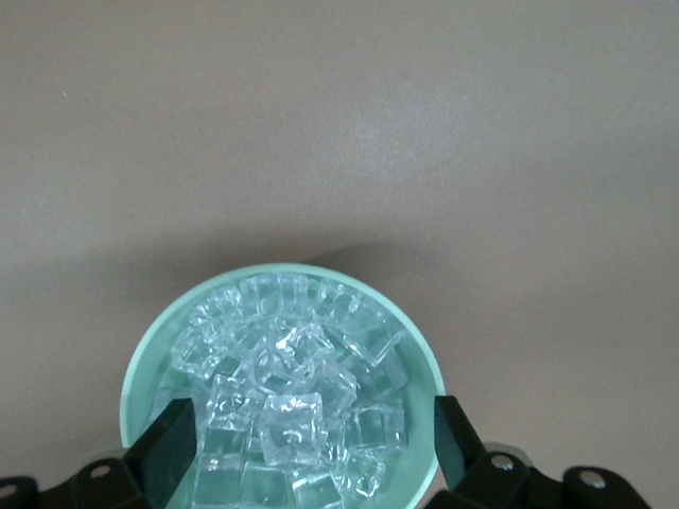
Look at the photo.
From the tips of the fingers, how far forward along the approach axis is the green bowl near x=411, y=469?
0.015 m.

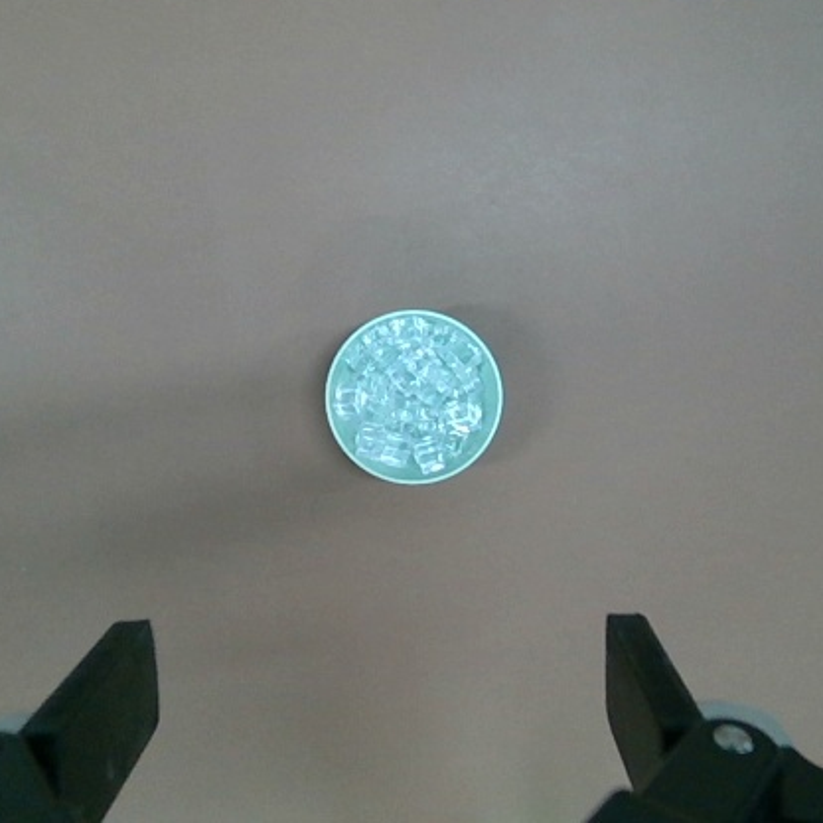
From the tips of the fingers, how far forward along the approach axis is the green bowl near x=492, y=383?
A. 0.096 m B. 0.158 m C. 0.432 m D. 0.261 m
C.

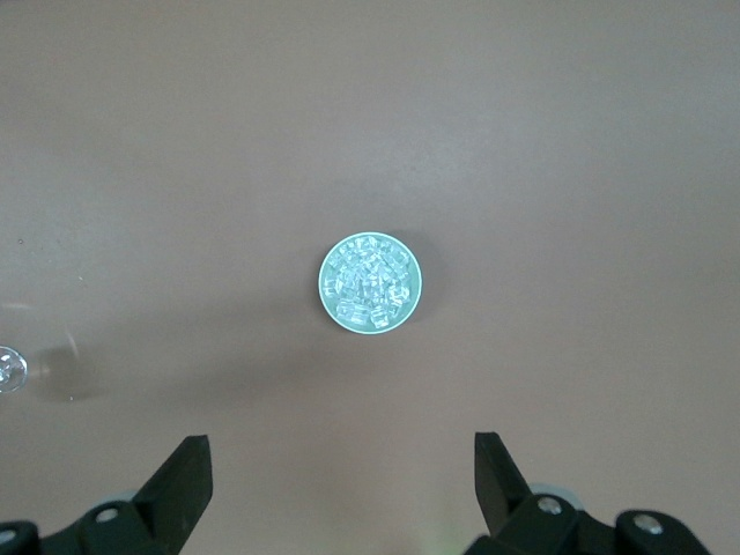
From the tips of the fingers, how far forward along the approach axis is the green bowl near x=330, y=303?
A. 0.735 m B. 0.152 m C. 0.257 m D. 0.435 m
D.

